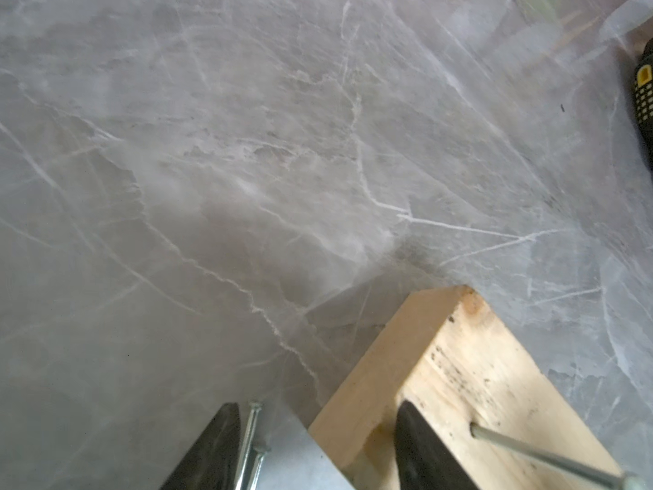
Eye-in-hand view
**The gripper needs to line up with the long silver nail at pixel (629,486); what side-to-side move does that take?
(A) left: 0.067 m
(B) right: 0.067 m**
(B) right: 0.067 m

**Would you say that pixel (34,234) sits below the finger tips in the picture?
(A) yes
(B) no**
(B) no

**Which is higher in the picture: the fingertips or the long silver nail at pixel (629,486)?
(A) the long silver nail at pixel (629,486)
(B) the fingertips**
(B) the fingertips

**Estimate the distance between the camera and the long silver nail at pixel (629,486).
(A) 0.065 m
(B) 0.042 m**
(A) 0.065 m

